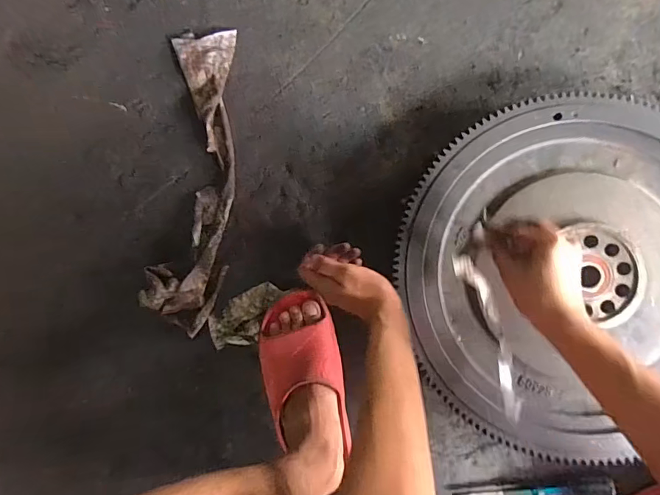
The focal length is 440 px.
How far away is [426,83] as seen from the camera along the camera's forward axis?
66.2 cm

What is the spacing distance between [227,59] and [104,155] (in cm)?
23.8

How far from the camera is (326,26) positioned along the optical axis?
2.206 ft

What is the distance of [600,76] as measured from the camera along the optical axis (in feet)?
2.168

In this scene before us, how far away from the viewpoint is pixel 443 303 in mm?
605

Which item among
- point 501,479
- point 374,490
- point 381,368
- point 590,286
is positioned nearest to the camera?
point 374,490

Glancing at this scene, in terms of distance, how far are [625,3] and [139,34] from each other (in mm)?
727

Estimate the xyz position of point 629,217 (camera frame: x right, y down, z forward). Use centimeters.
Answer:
(38.0, -3.8, 57.5)

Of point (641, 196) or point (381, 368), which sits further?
point (641, 196)

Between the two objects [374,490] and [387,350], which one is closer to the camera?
[374,490]

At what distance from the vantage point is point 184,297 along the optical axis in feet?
2.075

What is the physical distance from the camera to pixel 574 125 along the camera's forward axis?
604 mm

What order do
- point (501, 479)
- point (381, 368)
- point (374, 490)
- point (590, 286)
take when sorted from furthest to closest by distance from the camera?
1. point (501, 479)
2. point (590, 286)
3. point (381, 368)
4. point (374, 490)

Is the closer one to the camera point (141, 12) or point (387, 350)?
point (387, 350)

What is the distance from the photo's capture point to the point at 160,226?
67.9cm

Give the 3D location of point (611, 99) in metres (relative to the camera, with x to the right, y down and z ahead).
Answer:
(0.372, -0.197, 0.598)

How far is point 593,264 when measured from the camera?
57.8 cm

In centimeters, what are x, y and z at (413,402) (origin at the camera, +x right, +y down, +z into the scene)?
(8.1, 15.2, 43.4)

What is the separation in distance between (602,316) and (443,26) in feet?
1.522

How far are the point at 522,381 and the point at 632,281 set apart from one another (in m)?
0.187

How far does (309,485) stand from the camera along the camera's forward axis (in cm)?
48.2

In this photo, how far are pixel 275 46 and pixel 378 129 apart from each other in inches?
8.04

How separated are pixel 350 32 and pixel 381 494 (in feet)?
2.015
